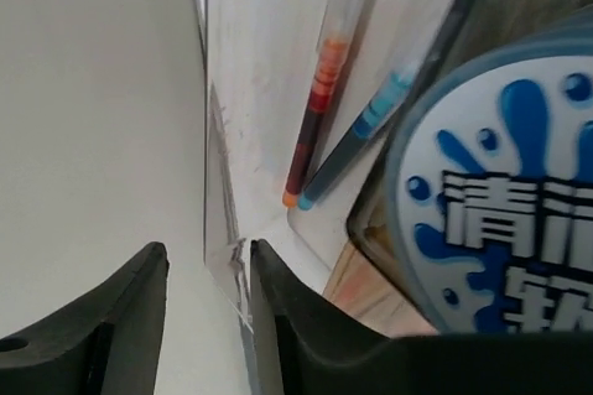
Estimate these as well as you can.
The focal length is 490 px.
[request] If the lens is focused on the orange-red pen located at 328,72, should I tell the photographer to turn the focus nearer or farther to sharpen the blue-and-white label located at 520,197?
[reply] nearer
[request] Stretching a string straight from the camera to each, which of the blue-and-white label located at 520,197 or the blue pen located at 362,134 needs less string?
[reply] the blue-and-white label
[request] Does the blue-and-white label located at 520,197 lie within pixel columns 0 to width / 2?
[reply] no
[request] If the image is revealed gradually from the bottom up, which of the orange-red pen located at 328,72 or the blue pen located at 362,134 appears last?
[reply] the orange-red pen
